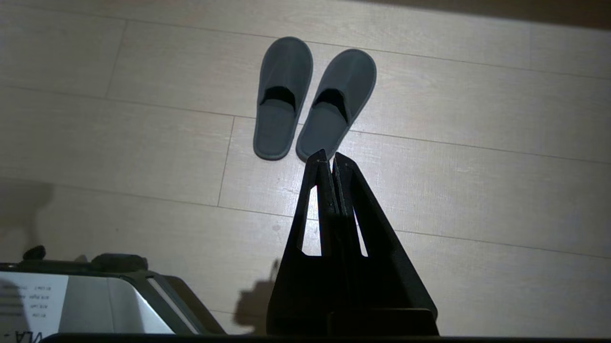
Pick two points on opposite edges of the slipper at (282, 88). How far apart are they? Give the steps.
Actual size ≈ 27.0 cm
Edges: (268, 159), (293, 37)
Size in pixels = √((293 - 268)² + (159 - 37)²) = 125 px
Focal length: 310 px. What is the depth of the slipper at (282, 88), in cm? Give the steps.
Distance from the camera = focal length × actual size / size in pixels = 310 × 27.0 / 125 = 67.0 cm
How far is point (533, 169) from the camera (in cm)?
64.9
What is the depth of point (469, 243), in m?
0.619
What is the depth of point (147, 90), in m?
0.671
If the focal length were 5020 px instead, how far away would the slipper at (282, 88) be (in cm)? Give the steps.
Distance from the camera = focal length × actual size / size in pixels = 5020 × 27.0 / 125 = 1084.3 cm
